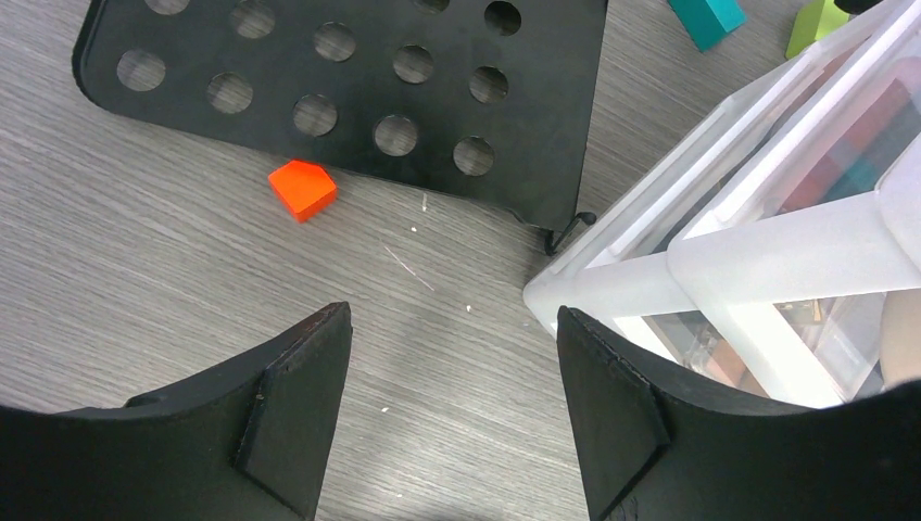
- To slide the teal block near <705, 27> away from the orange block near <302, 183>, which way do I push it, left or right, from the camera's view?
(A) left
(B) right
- B
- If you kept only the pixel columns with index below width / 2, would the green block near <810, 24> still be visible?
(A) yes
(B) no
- B
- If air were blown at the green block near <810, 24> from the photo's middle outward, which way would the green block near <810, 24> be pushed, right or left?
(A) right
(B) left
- A
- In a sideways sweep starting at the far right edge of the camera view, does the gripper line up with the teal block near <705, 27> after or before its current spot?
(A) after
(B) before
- B
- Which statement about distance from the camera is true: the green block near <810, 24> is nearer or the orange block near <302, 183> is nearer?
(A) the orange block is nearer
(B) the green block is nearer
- A
